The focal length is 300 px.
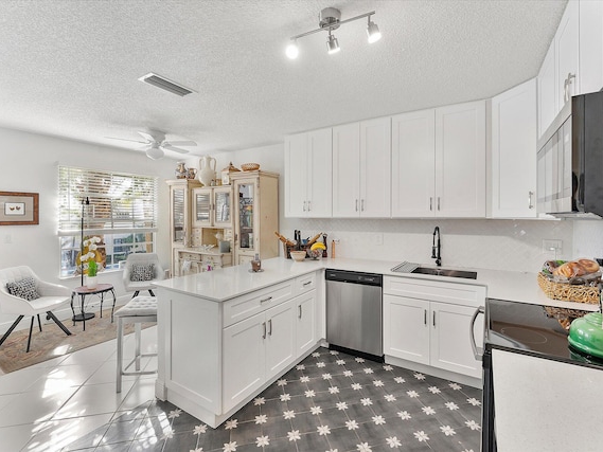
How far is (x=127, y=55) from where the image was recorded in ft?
6.73

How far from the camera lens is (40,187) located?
4069 mm

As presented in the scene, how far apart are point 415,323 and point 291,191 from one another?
206 centimetres

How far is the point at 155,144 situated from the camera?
11.9ft

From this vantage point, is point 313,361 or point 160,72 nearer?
point 160,72

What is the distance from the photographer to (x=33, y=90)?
2.62 m

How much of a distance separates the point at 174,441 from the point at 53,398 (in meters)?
1.23

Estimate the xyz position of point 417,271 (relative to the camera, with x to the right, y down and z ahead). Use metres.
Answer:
(1.15, 0.45, 2.92)

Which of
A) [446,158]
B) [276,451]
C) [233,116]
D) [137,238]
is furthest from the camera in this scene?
[137,238]

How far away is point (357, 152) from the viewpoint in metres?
3.22

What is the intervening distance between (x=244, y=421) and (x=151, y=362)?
53.6 inches

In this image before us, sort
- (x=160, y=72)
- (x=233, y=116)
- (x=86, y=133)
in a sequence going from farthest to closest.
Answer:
(x=86, y=133)
(x=233, y=116)
(x=160, y=72)

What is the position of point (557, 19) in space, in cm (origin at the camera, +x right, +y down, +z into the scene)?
(140, -113, 157)

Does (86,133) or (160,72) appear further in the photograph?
(86,133)

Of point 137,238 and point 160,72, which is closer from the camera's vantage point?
point 160,72

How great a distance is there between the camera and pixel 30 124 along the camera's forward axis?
11.7 ft

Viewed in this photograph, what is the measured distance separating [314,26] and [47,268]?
14.9ft

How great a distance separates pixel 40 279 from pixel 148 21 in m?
3.73

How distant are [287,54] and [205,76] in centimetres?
84

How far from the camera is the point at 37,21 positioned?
1738 mm

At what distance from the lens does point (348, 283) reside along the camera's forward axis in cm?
297

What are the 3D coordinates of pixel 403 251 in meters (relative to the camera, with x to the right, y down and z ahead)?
(1.14, 0.28, 3.28)

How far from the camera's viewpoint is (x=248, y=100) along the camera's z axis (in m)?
2.75
